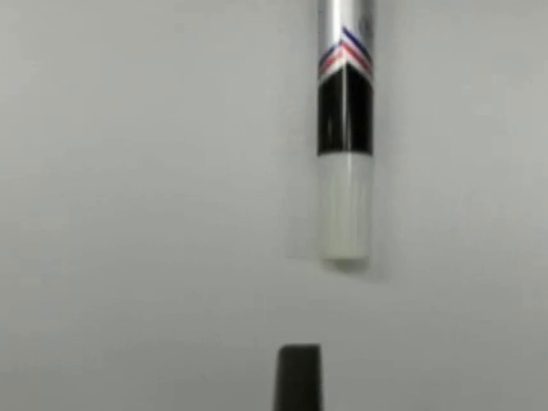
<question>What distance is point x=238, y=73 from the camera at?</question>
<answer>It's 0.259 metres away.</answer>
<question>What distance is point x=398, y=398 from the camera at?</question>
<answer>It's 0.244 metres away.</answer>
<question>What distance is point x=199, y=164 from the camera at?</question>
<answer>It's 0.257 metres away.</answer>
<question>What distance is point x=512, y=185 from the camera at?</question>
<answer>It's 0.247 metres away.</answer>
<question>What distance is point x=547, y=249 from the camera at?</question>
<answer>It's 0.244 metres away.</answer>
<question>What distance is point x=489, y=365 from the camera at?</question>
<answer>It's 0.242 metres away.</answer>
